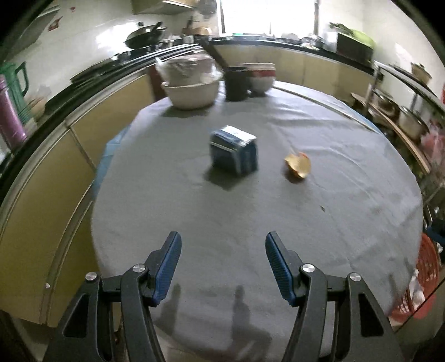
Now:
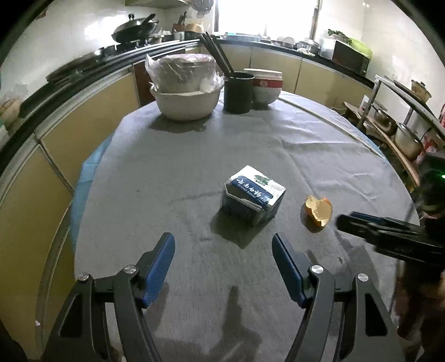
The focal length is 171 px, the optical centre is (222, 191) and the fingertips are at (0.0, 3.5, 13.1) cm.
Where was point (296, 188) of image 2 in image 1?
[280, 150]
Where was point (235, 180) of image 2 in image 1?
[217, 134]
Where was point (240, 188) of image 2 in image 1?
[220, 138]
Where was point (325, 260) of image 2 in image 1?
[305, 206]
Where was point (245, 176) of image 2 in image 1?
[225, 131]
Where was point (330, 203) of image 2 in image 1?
[308, 158]
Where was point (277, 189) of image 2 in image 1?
[249, 136]
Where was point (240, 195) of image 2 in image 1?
[220, 142]
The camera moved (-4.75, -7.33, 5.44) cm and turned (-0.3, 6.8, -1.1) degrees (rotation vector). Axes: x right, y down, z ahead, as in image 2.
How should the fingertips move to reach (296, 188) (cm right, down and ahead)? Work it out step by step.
In image 1: (280, 150)
Lens distortion: small
Corrected for the turn = (280, 150) rotated by (0.3, -6.8, 1.1) degrees = (259, 151)
Shift in x = 259 - 296 = -37 px
Pixels from centre = 259 - 222 = 37 px
Depth = (focal length * move right - pixels from centre * move ahead) / shift = (171 * (-4.75) - 37 * 5.44) / (-37) = (-812.25 - 201.28) / (-37) = -1013.53 / (-37) = 27.4 cm
Right of the camera ≈ 12.7 cm
Down from the camera ≈ -0.4 cm
From the fingertips = (right, down, depth) - fingertips = (12.7, -0.4, 27.4) - (0.0, 3.5, 13.1) = (12.7, -3.9, 14.3) cm
Would closing now pinch that exact spot? no
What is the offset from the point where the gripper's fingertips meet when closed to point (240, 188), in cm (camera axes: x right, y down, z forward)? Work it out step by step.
In image 1: (220, 138)
Lens distortion: small
Corrected for the turn = (220, 138) rotated by (0.3, -6.8, 1.1) degrees = (201, 136)
Shift in y = 136 - 188 = -52 px
Pixels from centre = 136 - 191 = -55 px
Depth = (focal length * move down - pixels from centre * move ahead) / shift = (171 * (-7.33) - (-55) * 5.44) / (-52) = (-1253.43 - (-299.2)) / (-52) = -954.23 / (-52) = 18.4 cm
Right of the camera = (x - centre x) * depth / focal length = (240 - 222) * 18.4 / 171 = 1.9 cm
Down from the camera = (y - centre y) * depth / focal length = (188 - 191) * 18.4 / 171 = -0.3 cm
From the fingertips = (right, down, depth) - fingertips = (1.9, -0.3, 18.4) - (0.0, 3.5, 13.1) = (1.9, -3.8, 5.3) cm
Would closing now pinch that exact spot? no
